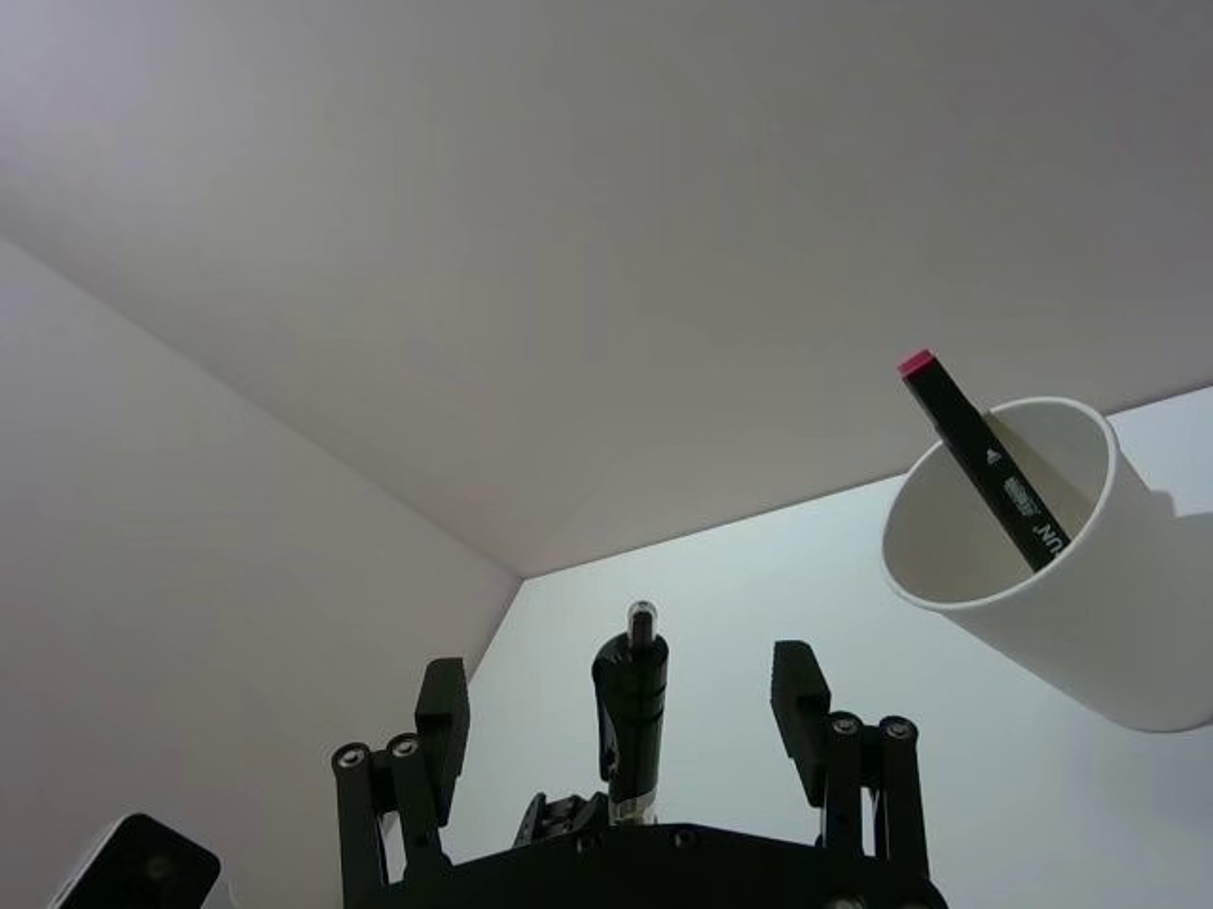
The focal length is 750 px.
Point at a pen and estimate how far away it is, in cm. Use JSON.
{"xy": [632, 709], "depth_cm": 16.6}
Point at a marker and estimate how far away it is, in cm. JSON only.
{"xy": [975, 457], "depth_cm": 28.9}
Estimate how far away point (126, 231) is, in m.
0.636
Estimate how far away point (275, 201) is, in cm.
52.1
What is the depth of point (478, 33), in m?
0.352
